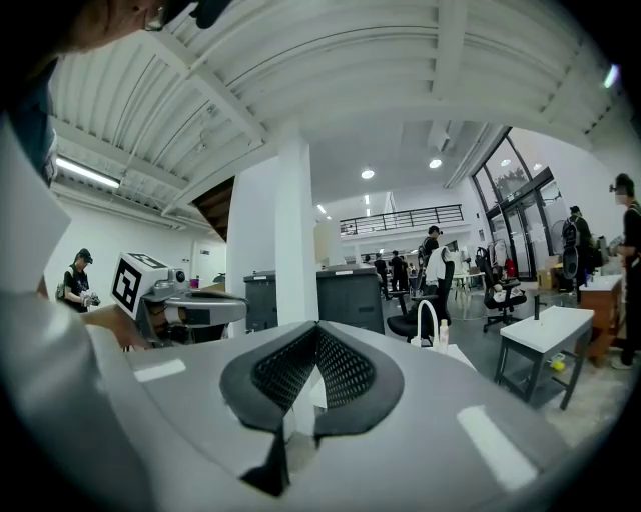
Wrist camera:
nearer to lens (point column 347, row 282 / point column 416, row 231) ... point column 347, row 282
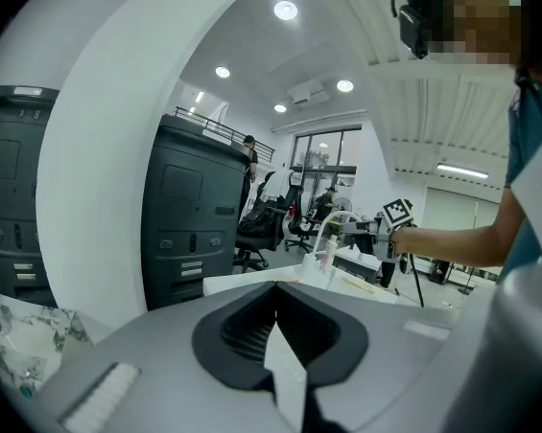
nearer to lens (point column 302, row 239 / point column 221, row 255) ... point column 221, row 255
